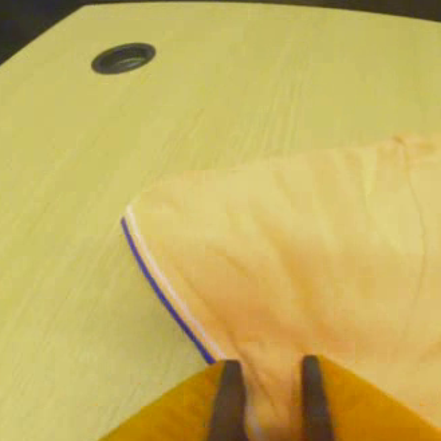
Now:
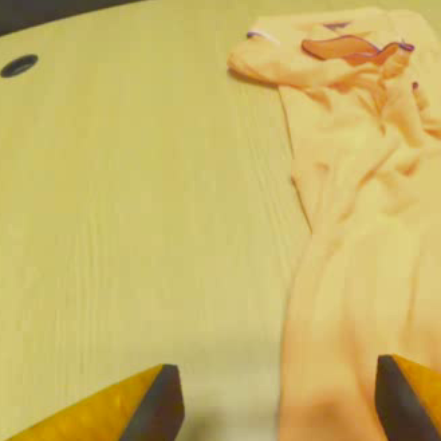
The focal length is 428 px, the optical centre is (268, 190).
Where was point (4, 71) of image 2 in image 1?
[100, 61]
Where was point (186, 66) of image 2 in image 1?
[399, 167]
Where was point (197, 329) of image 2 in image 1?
out of view
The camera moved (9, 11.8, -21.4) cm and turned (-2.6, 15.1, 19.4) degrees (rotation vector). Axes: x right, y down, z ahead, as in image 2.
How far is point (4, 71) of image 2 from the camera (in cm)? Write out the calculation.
Same point in image 1: (100, 61)
Lens distortion: too large to triangulate
Depth ≈ 50.7 cm
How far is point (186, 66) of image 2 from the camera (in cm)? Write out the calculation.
Same point in image 1: (399, 167)
Lens distortion: too large to triangulate
Depth ≈ 44.4 cm
